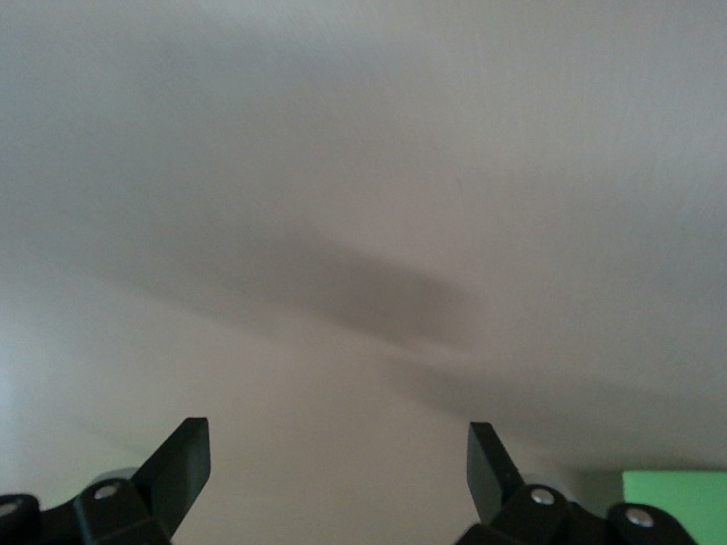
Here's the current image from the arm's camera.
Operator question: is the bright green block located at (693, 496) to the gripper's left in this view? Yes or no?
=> No.
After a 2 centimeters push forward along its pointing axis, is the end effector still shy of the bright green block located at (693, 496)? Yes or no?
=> Yes.
